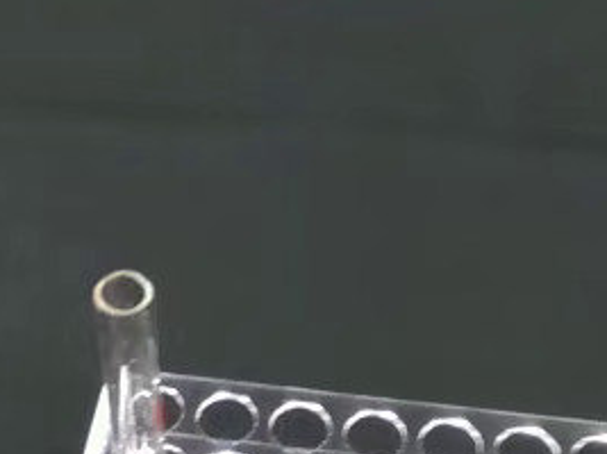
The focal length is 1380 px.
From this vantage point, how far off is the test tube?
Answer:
386 mm
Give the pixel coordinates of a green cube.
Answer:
Not in view
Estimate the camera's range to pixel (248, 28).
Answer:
694 mm
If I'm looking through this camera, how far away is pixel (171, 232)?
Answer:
597 mm
